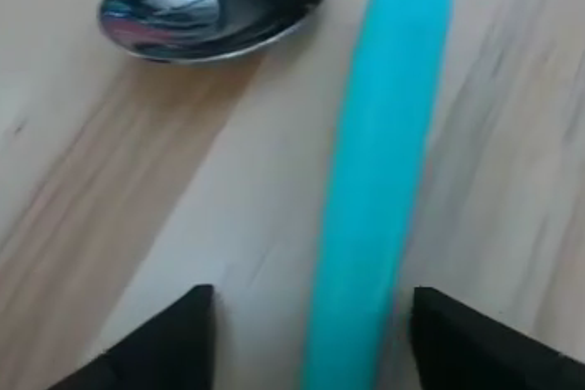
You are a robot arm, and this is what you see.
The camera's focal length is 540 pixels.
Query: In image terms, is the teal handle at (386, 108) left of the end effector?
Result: No.
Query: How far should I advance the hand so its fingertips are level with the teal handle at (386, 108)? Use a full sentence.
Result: The forward offset of the teal handle at (386, 108) from the gripper's fingertips along the gripper's pointing direction is 0.9 centimetres.
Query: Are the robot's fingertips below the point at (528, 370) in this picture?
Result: No.
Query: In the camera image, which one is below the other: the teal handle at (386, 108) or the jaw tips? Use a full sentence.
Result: In the camera image, the jaw tips are below the teal handle at (386, 108).
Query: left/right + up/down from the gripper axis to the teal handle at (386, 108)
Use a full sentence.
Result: Move the gripper 1.3 centimetres to the right and 4.0 centimetres up.
